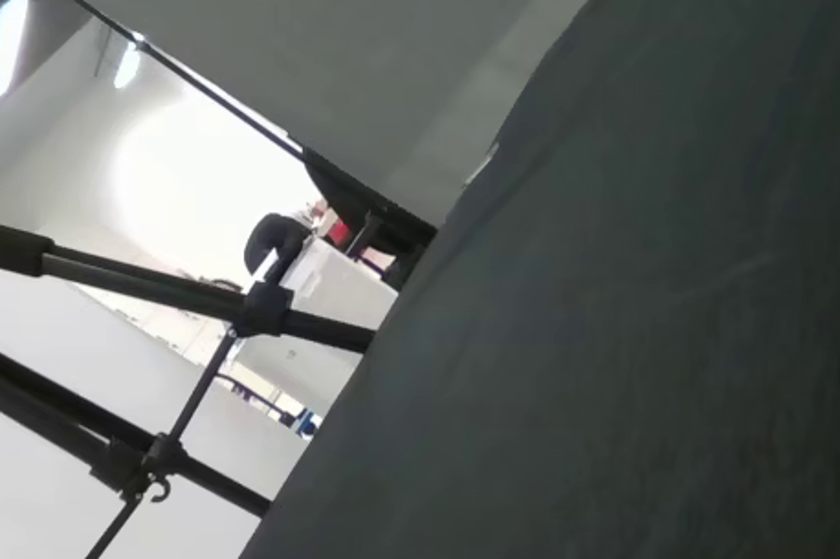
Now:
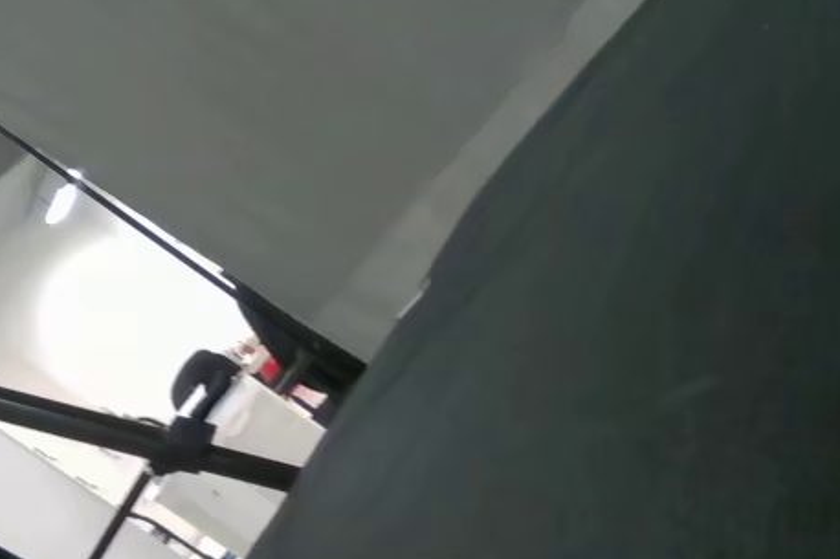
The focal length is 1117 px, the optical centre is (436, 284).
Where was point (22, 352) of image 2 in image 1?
[100, 218]
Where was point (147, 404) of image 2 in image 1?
[219, 266]
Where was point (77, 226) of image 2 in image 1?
[145, 90]
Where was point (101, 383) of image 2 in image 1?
[176, 246]
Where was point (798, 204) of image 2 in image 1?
out of view
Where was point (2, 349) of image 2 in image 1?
[80, 214]
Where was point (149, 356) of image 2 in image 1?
[221, 219]
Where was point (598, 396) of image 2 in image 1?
[663, 268]
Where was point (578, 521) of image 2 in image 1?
[641, 386]
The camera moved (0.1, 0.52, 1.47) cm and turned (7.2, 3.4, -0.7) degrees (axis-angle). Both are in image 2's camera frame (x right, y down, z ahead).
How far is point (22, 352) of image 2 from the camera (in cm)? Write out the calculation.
Match in image 1: (100, 218)
Lens distortion: small
With the camera's turn undone = (100, 218) rotated by (-7.2, -3.4, 0.7) degrees = (26, 354)
Shift in x = 26 − 22 = 4 px, too small to triangulate
Depth by eye ≈ 696.1 cm
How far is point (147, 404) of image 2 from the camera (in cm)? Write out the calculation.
Match in image 1: (219, 266)
Lens distortion: small
With the camera's turn undone = (219, 266) rotated by (-7.2, -3.4, 0.7) degrees = (147, 404)
Shift in x = 147 − 147 = 0 px, too small to triangulate
Depth by eye ≈ 700.6 cm
